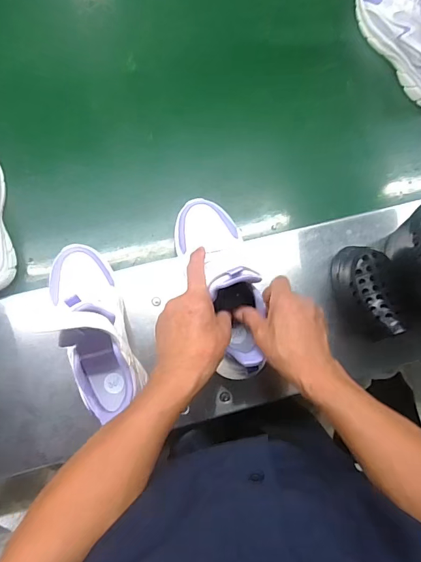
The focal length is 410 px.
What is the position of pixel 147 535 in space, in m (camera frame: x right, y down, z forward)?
(-0.044, 0.176, 0.270)

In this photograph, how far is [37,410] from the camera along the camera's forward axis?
547 mm

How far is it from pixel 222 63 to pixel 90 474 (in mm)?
602

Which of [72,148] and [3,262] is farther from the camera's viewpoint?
[72,148]

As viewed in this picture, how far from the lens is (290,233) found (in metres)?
0.630

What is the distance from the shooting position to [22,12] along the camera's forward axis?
0.643 meters

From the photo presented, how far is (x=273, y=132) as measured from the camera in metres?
0.669

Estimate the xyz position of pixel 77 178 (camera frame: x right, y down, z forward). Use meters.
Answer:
(-0.200, -0.152, 0.629)

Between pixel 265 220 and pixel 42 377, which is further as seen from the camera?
pixel 265 220

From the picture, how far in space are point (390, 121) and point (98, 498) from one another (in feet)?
2.271

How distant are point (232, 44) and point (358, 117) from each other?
0.230 meters

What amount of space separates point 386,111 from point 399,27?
114 millimetres

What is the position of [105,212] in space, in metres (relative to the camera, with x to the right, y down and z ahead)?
(-0.161, -0.102, 0.633)

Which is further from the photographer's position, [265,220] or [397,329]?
[265,220]

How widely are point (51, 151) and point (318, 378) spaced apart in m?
0.499

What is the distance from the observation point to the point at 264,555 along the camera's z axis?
247 millimetres

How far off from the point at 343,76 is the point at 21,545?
73.9cm

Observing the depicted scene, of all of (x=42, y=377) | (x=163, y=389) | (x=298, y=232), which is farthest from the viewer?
(x=298, y=232)

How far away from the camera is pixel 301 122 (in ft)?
2.224

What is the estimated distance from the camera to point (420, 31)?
24.85 inches

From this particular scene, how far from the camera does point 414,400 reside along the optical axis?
98.3 cm

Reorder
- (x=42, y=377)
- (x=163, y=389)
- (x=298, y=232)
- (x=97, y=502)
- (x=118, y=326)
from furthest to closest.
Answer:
(x=298, y=232), (x=42, y=377), (x=118, y=326), (x=163, y=389), (x=97, y=502)

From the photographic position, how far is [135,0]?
0.663 m
